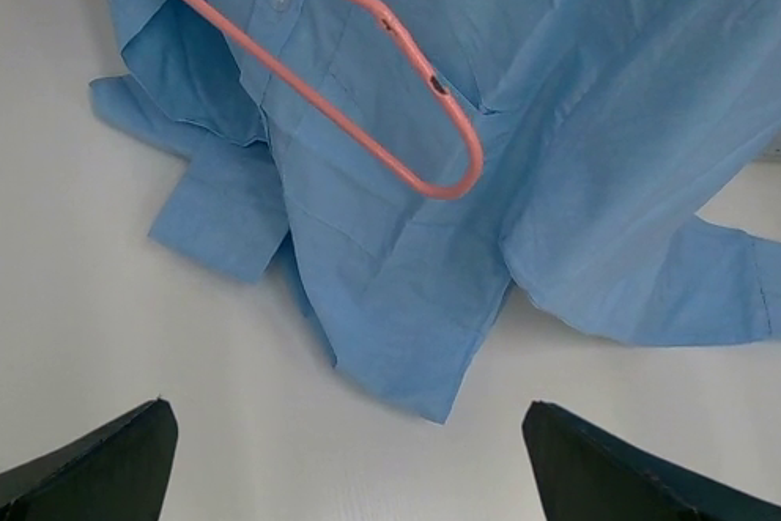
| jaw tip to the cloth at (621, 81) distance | 218 mm. |
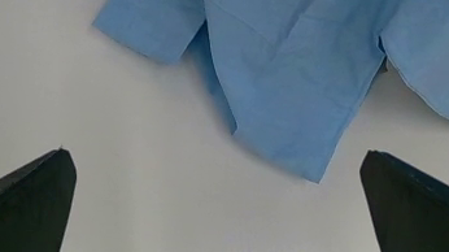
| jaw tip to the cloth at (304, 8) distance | 271 mm. |
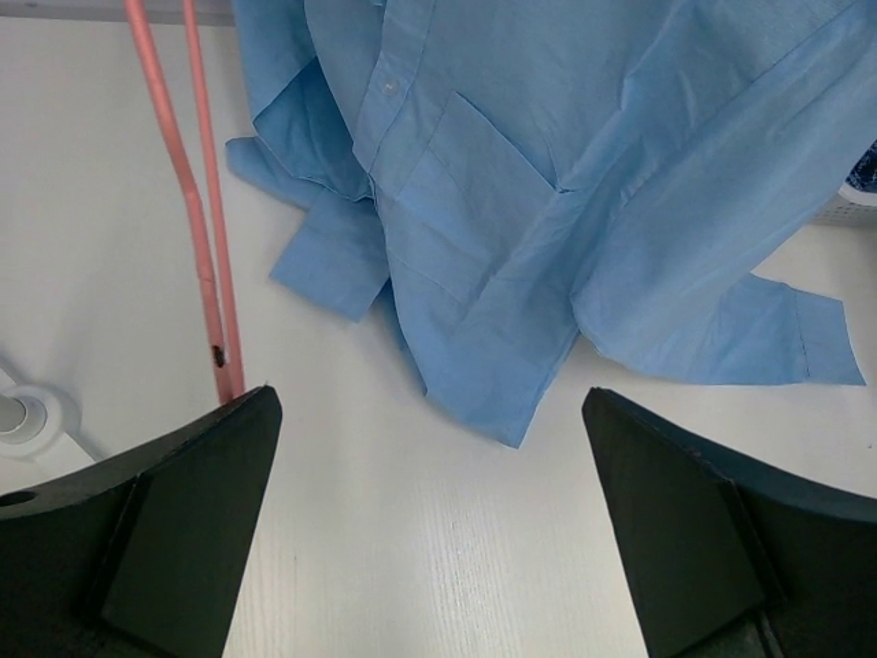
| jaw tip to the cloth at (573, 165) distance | 212 mm. |
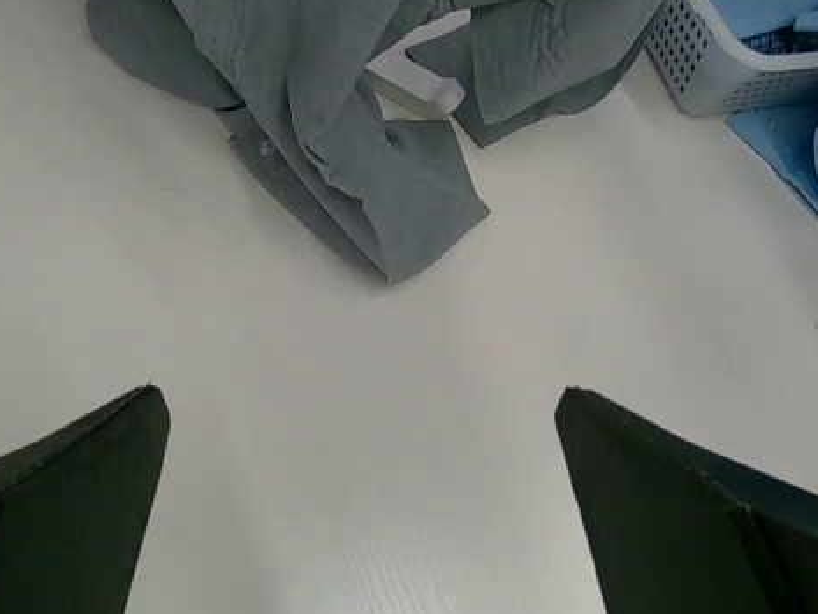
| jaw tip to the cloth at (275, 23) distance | 332 mm. |
